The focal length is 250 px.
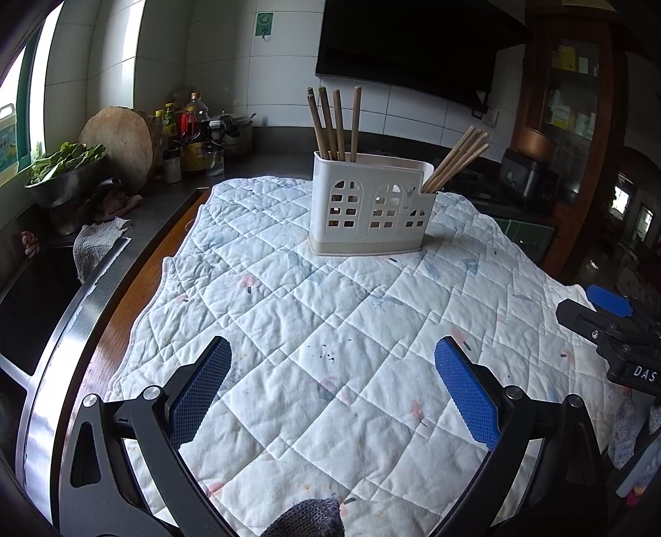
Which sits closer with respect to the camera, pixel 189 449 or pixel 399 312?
pixel 189 449

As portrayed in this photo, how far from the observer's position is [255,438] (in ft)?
0.542

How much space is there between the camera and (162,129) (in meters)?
0.639

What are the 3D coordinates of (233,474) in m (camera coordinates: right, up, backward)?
(-0.077, -0.158, -0.135)

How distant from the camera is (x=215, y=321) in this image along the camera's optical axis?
0.849 feet

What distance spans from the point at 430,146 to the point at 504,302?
3.565 feet

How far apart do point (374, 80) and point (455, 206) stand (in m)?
0.722

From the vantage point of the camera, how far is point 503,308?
32.3cm

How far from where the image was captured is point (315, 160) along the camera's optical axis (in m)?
0.319

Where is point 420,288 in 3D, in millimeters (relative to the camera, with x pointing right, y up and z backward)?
(122, -29, -341)

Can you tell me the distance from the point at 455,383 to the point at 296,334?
0.195 metres

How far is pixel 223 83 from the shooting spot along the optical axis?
0.859 meters

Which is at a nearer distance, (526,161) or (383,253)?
(383,253)

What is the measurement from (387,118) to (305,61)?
0.483m

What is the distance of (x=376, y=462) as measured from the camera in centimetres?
15.7

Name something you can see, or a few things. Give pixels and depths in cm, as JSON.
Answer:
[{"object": "quilted cloth", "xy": [289, 314], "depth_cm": 28.1}]

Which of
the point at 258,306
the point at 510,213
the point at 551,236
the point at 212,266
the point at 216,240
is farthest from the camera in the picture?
the point at 551,236

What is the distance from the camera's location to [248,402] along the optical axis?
0.623ft
